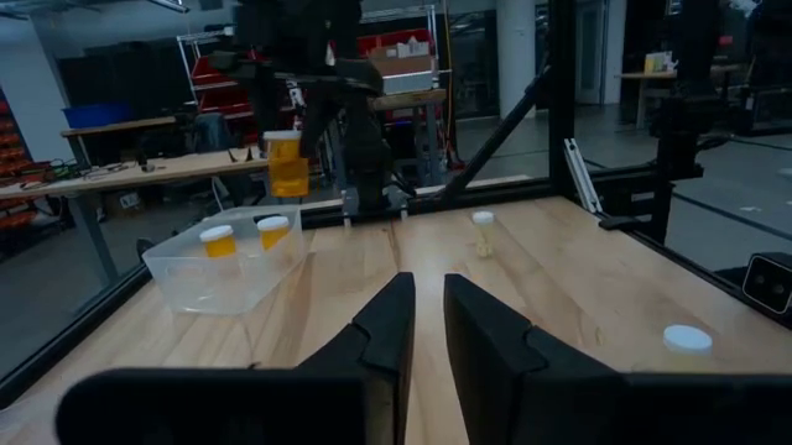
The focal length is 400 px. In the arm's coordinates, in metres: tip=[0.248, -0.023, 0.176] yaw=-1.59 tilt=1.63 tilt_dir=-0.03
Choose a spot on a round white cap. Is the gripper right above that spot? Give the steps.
Round white cap: at (686, 339)
Where the gripper would land: below the image
Error right in the image ~ 0.171 m
Error up in the image ~ 0.134 m
Image right, in the arm's axes = (cos(yaw), sin(yaw)) = (cos(-1.59), sin(-1.59)) = (-0.019, -1.000)
Image up, in the arm's axes = (-sin(yaw), cos(yaw)) = (1.000, -0.019)
Move = error right * image right + error up * image up = 0.171 * (-0.019, -1.000) + 0.134 * (1.000, -0.019) = (0.131, -0.174) m
Target = tip + move = (0.248, -0.023) + (0.131, -0.174) = (0.379, -0.197) m
Distance to move = sqrt(0.131**2 + (-0.174)**2) = 0.218 m
Lined up (within 0.02 m)? 0.218 >= 0.02, so no
